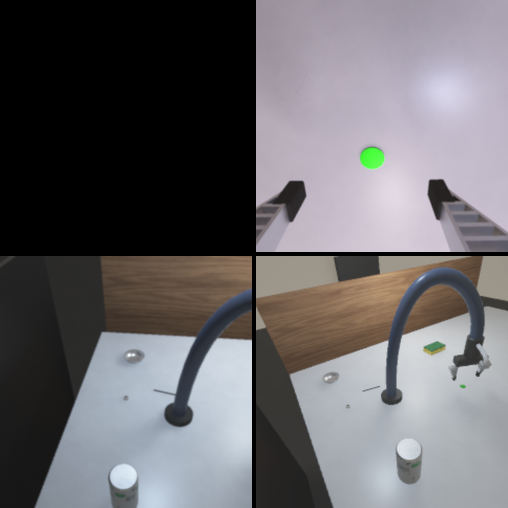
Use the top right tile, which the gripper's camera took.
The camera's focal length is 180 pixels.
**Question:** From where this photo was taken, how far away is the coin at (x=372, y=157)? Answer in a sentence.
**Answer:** The distance between the lens and the coin at (x=372, y=157) is 17.9 cm.

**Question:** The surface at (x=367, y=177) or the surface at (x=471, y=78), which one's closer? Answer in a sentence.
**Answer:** In the depth comparison of the surface at (x=471, y=78) and the surface at (x=367, y=177), the closer one is the surface at (x=471, y=78).

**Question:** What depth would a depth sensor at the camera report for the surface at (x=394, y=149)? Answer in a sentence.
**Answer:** The camera sees the surface at (x=394, y=149) at a depth of 17.9 cm.

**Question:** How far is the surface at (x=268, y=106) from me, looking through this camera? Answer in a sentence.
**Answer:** From the lens, the surface at (x=268, y=106) is about 16.1 cm away.

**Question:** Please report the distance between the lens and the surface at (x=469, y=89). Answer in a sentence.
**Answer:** From the lens, the surface at (x=469, y=89) is about 16.0 cm away.

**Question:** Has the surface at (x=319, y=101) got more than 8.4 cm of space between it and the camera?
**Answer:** yes

